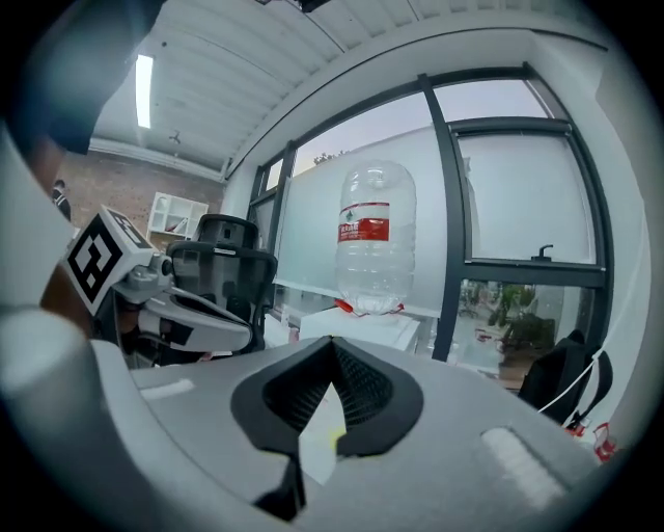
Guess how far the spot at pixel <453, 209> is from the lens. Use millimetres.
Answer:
Around 647 mm
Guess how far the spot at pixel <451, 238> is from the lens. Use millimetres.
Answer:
Around 656 mm
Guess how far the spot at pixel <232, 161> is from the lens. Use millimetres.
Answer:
Around 2420 mm
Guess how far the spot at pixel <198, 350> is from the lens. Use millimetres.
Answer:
Around 88 mm
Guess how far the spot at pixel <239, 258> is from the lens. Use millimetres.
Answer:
Around 641 mm
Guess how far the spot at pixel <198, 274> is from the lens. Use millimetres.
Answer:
Around 563 mm
